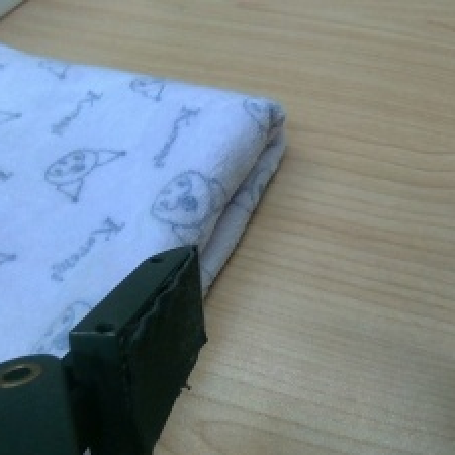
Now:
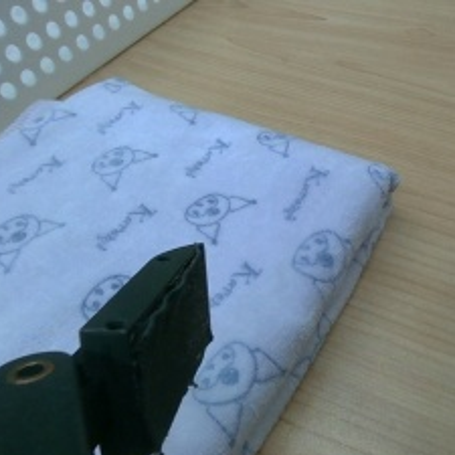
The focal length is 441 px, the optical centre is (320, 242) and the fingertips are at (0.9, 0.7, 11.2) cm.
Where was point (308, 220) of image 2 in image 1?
[174, 163]
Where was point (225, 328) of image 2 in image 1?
[73, 288]
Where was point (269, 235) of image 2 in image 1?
[137, 186]
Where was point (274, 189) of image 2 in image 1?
[144, 136]
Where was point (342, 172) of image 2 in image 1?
[214, 108]
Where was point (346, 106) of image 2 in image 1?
[245, 48]
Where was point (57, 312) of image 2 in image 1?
out of view
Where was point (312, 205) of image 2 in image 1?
[180, 147]
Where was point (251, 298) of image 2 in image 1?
[107, 254]
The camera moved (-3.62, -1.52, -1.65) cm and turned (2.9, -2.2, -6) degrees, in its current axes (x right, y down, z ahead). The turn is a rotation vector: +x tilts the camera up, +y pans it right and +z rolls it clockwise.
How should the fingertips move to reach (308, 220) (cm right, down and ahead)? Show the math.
Match in image 1: (174, 163)
Lens distortion: small
With the camera's turn undone = (174, 163) rotated by (-2.9, 2.2, 6) degrees = (201, 173)
Shift in x = 201 - 308 = -107 px
Pixels from centre = 201 - 320 = -119 px
Depth = (focal length * move right - pixels from centre * move ahead) / shift = (441 * (-3.62) - (-119) * (-1.65)) / (-107) = (-1596.42 - 196.35) / (-107) = -1792.77 / (-107) = 16.8 cm
Right of the camera = (x - centre x) * depth / focal length = (308 - 320) * 16.8 / 441 = -0.5 cm
Down from the camera = (y - centre y) * depth / focal length = (220 - 242) * 16.8 / 441 = -0.8 cm
From the fingertips = (right, down, depth) - fingertips = (-0.5, -0.8, 16.8) - (0.9, 0.7, 11.2) = (-1.4, -1.5, 5.6) cm
Between the fingers? no
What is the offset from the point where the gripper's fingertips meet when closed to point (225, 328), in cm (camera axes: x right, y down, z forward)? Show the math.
Match in image 1: (73, 288)
Lens distortion: small
With the camera's turn undone = (73, 288) rotated by (-2.9, 2.2, 6) degrees = (89, 285)
Shift in x = 89 - 225 = -136 px
Pixels from centre = 89 - 320 = -231 px
Depth = (focal length * move right - pixels from centre * move ahead) / shift = (441 * (-3.62) - (-231) * (-1.65)) / (-136) = (-1596.42 - 381.15) / (-136) = -1977.57 / (-136) = 14.5 cm
Right of the camera = (x - centre x) * depth / focal length = (225 - 320) * 14.5 / 441 = -3.1 cm
Down from the camera = (y - centre y) * depth / focal length = (328 - 242) * 14.5 / 441 = 2.8 cm
From the fingertips = (right, down, depth) - fingertips = (-3.1, 2.8, 14.5) - (0.9, 0.7, 11.2) = (-4.0, 2.1, 3.3) cm
Between the fingers? no
